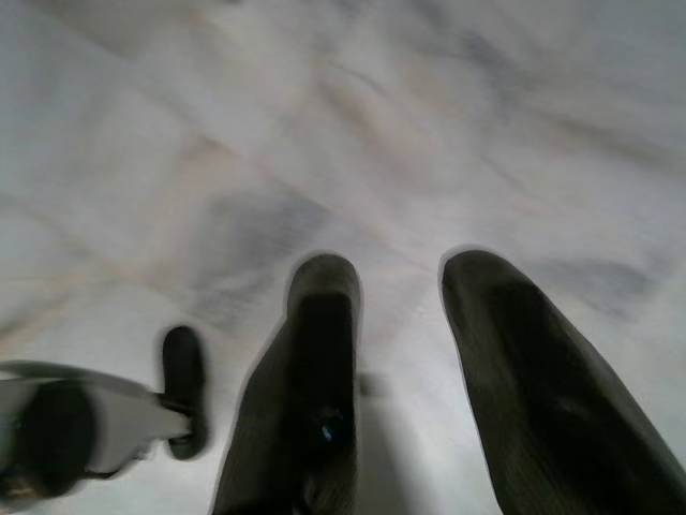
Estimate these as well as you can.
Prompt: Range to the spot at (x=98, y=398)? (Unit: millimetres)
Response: 356 mm

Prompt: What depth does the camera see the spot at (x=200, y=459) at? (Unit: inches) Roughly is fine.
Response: 25 in

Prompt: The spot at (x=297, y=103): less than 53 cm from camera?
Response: no

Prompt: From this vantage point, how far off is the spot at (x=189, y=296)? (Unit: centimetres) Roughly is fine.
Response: 65 cm

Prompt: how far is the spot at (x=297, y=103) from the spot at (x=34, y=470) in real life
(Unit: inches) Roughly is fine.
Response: 21 in

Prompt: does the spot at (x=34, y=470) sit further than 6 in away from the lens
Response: yes

